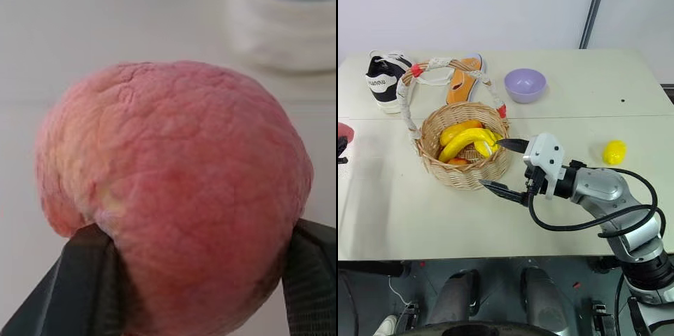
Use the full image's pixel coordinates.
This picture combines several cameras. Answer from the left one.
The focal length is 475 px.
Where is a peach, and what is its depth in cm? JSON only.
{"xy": [175, 200], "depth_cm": 7.8}
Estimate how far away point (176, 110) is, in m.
0.084
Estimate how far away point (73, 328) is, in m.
0.064
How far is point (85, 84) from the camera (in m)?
0.095
